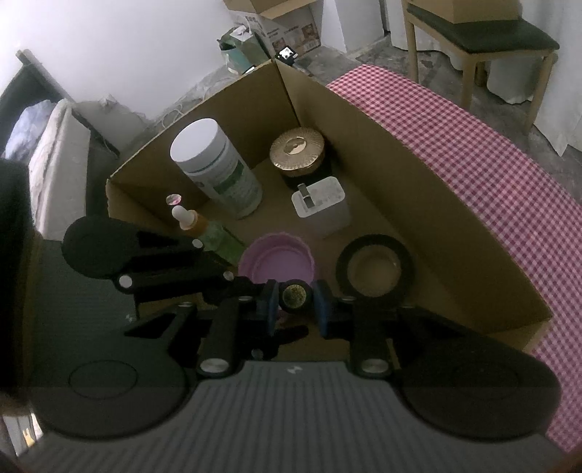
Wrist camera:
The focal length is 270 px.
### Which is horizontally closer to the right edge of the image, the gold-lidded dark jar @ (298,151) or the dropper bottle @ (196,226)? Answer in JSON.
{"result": "the gold-lidded dark jar"}

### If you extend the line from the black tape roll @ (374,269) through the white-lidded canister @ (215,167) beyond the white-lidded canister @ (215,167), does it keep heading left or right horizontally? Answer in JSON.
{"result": "left"}

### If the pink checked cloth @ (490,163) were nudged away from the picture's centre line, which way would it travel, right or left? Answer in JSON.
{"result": "right"}

